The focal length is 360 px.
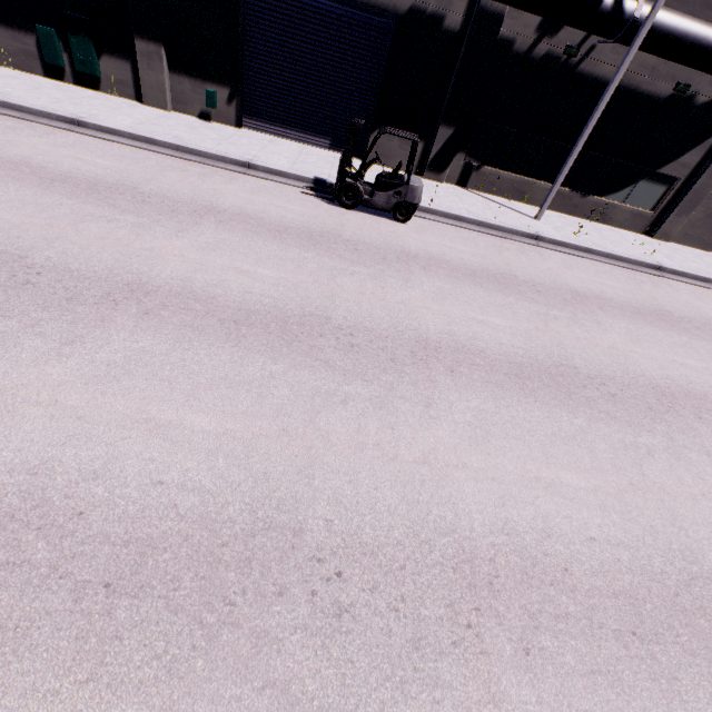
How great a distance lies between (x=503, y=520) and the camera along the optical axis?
13.9ft

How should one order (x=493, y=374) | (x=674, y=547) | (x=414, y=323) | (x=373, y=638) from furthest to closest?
1. (x=414, y=323)
2. (x=493, y=374)
3. (x=674, y=547)
4. (x=373, y=638)

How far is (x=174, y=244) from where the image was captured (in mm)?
7109

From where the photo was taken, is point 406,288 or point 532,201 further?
point 532,201

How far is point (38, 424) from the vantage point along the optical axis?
12.5 ft

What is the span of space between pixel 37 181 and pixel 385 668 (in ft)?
35.1

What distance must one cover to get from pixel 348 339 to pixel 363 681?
435cm

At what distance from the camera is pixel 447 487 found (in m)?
4.38

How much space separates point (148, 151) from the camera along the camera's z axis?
34.8 ft

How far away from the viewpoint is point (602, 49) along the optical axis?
1223 cm

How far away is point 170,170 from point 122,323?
6868 mm

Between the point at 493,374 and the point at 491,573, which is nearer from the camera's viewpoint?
the point at 491,573

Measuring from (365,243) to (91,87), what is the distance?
42.2 ft

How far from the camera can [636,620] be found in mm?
3717

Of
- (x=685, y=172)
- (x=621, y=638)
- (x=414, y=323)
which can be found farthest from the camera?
(x=685, y=172)

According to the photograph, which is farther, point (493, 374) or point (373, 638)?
point (493, 374)

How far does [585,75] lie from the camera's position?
41.6 feet

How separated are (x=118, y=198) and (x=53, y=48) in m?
9.84

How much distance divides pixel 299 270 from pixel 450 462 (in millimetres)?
4860

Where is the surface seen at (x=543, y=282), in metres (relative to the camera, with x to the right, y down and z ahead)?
(5.31, -2.09, 10.08)

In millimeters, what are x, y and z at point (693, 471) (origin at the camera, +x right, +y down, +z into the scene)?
(5335, 1819, 5625)

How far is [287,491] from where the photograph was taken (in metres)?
3.89

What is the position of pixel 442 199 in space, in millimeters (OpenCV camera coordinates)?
(3164, -5735, 13062)
